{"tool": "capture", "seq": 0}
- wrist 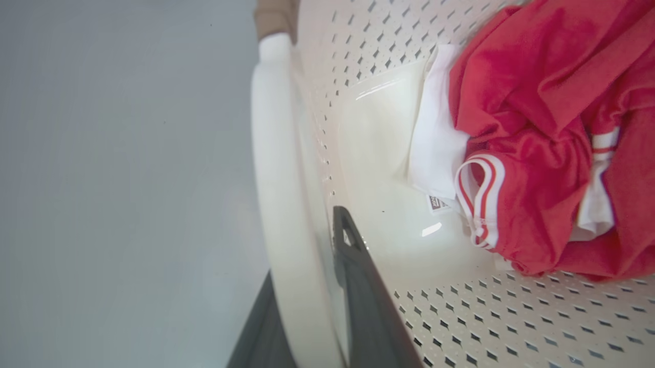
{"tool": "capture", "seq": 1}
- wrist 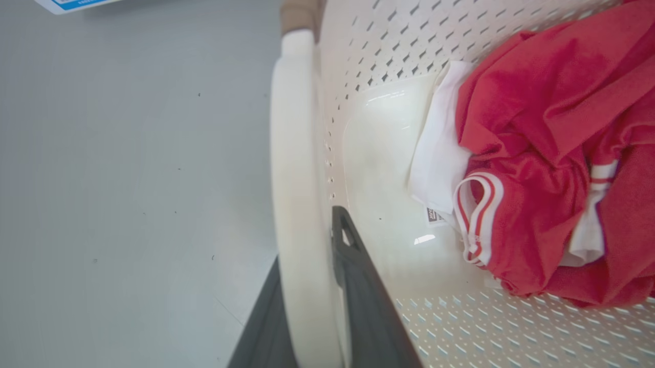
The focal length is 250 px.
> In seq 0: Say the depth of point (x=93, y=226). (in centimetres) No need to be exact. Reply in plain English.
21 cm or so.
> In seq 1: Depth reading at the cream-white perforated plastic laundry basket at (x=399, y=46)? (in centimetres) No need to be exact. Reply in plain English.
Maybe 16 cm.
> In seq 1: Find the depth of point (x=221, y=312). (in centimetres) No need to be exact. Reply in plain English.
Somewhere near 21 cm.
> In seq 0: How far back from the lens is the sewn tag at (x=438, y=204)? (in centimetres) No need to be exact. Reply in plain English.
Close to 20 cm.
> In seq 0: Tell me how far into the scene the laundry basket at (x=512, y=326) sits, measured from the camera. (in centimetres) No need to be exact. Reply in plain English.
The camera is 14 cm from the laundry basket at (x=512, y=326).
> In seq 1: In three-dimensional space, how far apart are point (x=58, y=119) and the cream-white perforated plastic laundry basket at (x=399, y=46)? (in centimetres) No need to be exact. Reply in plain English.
~28 cm
